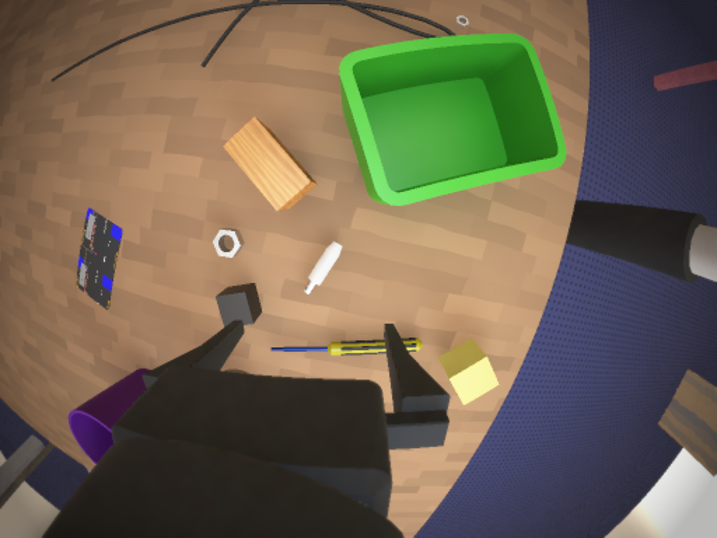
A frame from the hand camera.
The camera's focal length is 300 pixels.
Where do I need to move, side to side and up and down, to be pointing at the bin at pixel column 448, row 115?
8.7 centimetres to the right and 12.2 centimetres up to line up with the bin.
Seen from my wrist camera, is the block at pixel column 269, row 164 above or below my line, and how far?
Go 8.1 centimetres up.
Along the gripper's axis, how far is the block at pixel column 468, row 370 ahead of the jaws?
5.2 centimetres from the fingertips.
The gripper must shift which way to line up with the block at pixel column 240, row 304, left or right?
That's left.
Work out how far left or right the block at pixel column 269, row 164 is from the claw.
My estimate is 3.0 centimetres to the left.
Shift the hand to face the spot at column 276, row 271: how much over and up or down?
Move 3.8 centimetres to the left and 0.7 centimetres up.
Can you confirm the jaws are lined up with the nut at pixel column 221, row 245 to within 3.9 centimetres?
no
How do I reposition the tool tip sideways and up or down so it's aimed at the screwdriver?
The offset is 2.1 centimetres to the right and 5.0 centimetres down.
